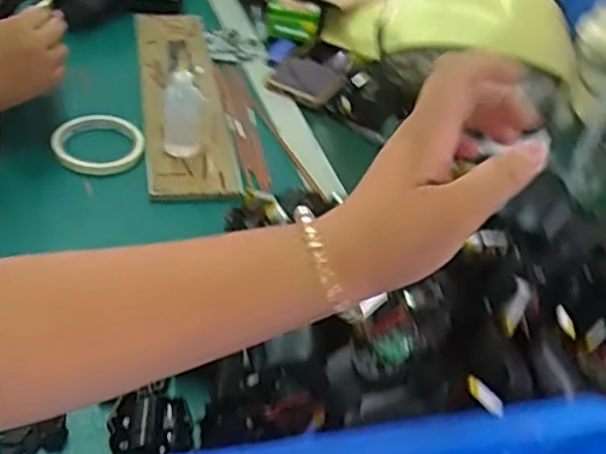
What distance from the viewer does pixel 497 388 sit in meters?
0.43

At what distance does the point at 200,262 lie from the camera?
33.4 centimetres

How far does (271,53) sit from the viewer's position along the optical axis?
0.89 meters

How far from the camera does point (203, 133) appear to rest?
2.316 ft

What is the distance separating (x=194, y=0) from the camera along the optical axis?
0.99 metres

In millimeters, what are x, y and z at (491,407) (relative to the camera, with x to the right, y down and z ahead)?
(107, 105, 416)

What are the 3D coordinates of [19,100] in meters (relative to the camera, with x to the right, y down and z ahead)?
(-0.285, -0.128, 0.645)

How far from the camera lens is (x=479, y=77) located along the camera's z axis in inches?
13.43

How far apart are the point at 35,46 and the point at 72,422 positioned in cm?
36.3

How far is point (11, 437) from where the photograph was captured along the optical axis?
42.2 cm

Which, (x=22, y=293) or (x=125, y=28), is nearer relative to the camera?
(x=22, y=293)

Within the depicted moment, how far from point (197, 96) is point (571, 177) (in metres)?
0.42

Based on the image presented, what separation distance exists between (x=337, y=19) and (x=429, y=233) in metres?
0.71

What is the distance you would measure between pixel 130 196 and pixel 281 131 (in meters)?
0.20

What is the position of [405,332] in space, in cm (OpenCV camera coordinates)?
(6.3, 6.6, 44.0)

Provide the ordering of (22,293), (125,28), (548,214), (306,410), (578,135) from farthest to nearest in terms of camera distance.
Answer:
(125,28) > (578,135) > (548,214) > (306,410) > (22,293)

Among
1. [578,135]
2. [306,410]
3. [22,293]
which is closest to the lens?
[22,293]

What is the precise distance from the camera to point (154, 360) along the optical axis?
1.106ft

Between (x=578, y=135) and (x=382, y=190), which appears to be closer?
(x=382, y=190)

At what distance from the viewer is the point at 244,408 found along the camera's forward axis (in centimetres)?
41.0

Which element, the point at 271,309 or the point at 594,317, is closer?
the point at 271,309

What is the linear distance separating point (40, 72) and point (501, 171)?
48.0 cm

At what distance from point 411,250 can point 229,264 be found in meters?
0.09
